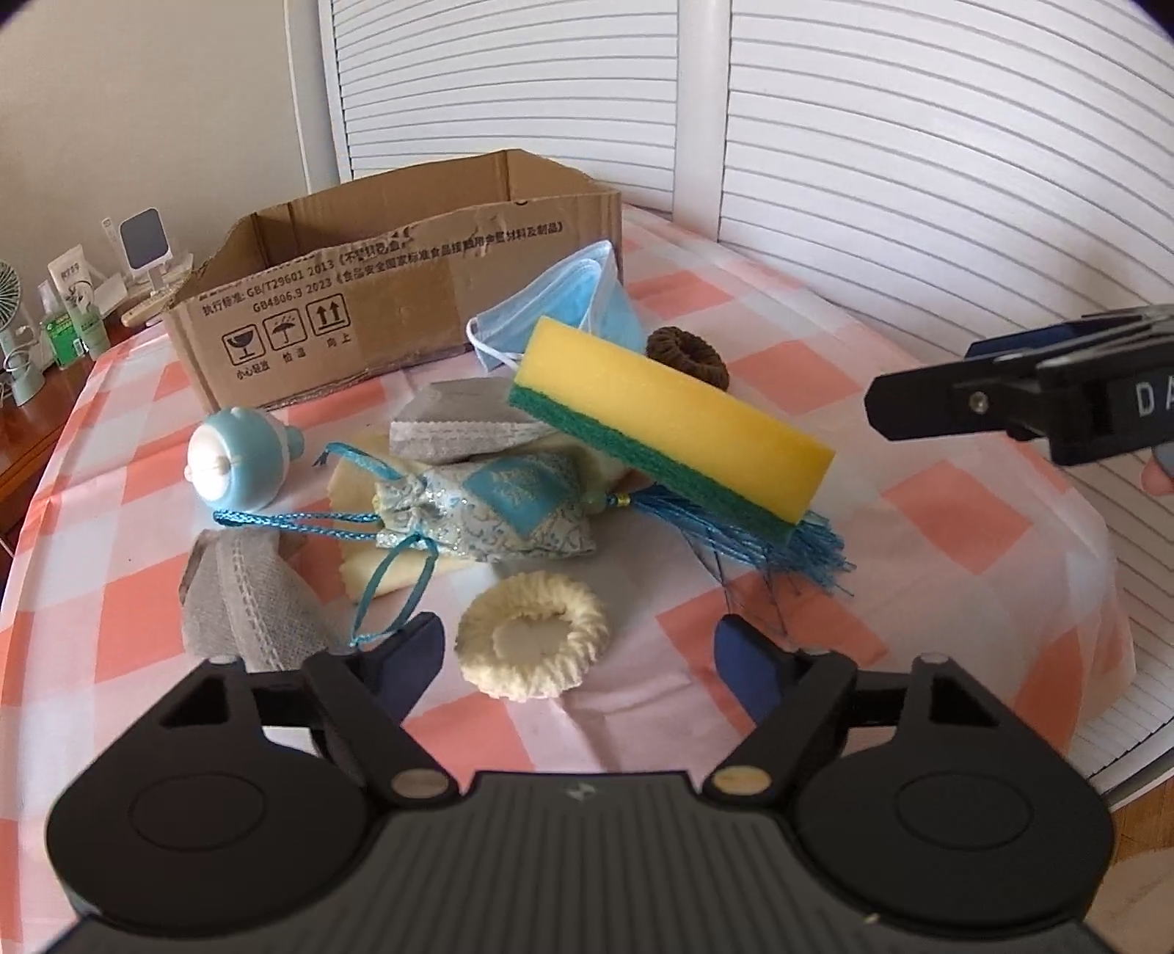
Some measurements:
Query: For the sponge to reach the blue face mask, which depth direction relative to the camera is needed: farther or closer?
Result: farther
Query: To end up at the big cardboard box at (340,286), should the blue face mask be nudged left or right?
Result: left
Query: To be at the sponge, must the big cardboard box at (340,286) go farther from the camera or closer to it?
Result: closer
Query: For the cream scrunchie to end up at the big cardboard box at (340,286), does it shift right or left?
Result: left
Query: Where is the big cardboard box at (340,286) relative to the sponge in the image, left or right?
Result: left
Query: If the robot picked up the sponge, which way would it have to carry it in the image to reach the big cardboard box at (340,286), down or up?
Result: up
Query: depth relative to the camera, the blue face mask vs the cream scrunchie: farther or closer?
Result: farther
